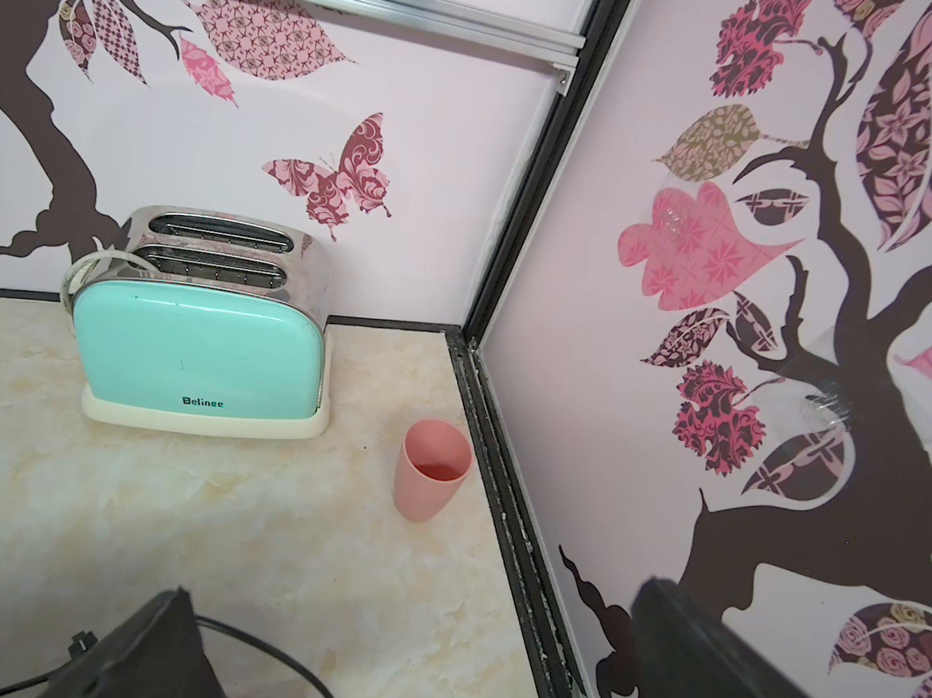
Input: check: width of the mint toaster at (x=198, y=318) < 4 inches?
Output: No.
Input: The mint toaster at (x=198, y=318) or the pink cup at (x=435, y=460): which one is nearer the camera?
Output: mint toaster
